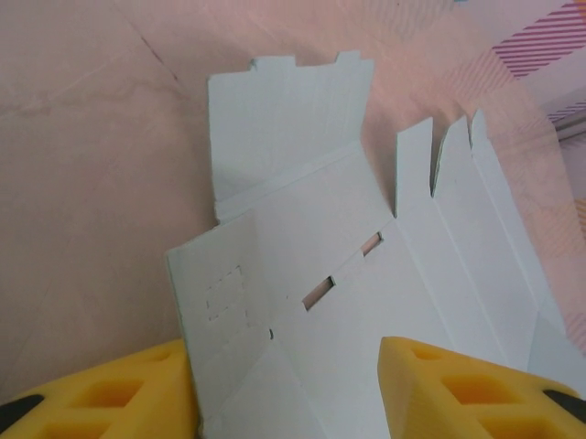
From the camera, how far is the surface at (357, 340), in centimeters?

14.4 cm.

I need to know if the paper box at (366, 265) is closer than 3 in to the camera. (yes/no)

No.

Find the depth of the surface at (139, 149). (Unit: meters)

0.107 m.

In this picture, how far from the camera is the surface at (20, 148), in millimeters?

87 mm.

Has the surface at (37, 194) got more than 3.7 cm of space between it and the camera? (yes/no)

Yes.

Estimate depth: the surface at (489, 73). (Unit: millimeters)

388 mm.

